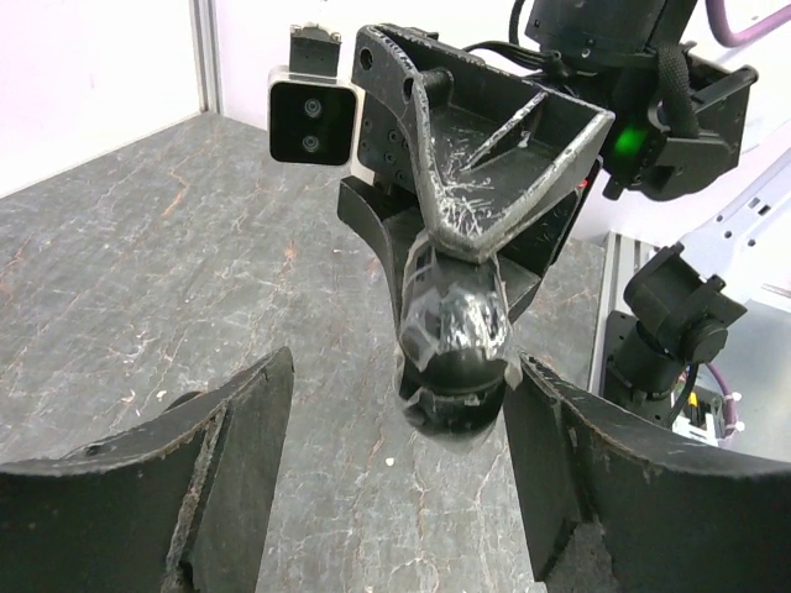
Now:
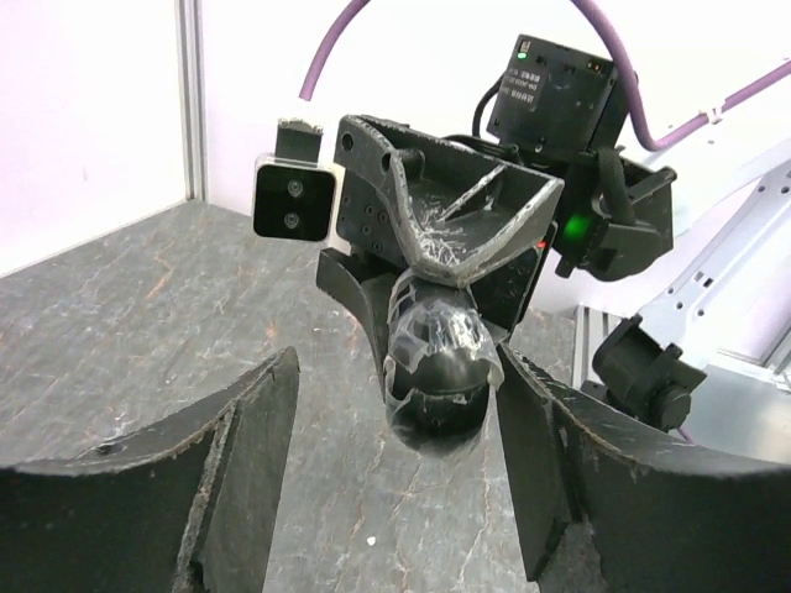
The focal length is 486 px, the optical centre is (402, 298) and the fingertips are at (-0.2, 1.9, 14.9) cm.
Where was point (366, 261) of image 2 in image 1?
[390, 192]
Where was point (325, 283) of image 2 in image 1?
[346, 216]
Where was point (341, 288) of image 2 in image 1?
[362, 224]
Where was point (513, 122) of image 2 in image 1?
[556, 22]
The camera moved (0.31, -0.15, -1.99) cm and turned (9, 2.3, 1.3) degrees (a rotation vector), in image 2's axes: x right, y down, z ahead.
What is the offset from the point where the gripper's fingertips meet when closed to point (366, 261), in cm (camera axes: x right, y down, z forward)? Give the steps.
Match in image 1: (390, 192)
Lens distortion: small
With the camera's turn undone = (390, 192) rotated by (-9, -2.3, -1.3) degrees = (369, 270)
Parallax in y = 270 - 261 = 9 px, too small to triangulate
Depth ≈ 23.5 cm
Right of the camera = (x - centre x) · depth / focal length = (366 - 402) · 23.5 / 486 = -1.7 cm
Down from the camera = (y - centre y) · depth / focal length = (261 - 298) · 23.5 / 486 = -1.8 cm
From the fingertips = (right, down, depth) - fingertips = (-1.7, -1.8, 23.5) - (-0.2, 1.9, 14.9) = (-1.5, -3.7, 8.6) cm
Is that point where the fingertips would close? no
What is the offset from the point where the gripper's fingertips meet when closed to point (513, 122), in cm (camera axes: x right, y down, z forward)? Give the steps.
Match in image 1: (556, 22)
Lens distortion: too large to triangulate
Depth ≈ 24.2 cm
Right of the camera = (x - centre x) · depth / focal length = (513 - 402) · 24.2 / 486 = 5.5 cm
Down from the camera = (y - centre y) · depth / focal length = (122 - 298) · 24.2 / 486 = -8.8 cm
From the fingertips = (right, down, depth) - fingertips = (5.5, -8.8, 24.2) - (-0.2, 1.9, 14.9) = (5.7, -10.7, 9.3) cm
Is that point where the fingertips would close? no
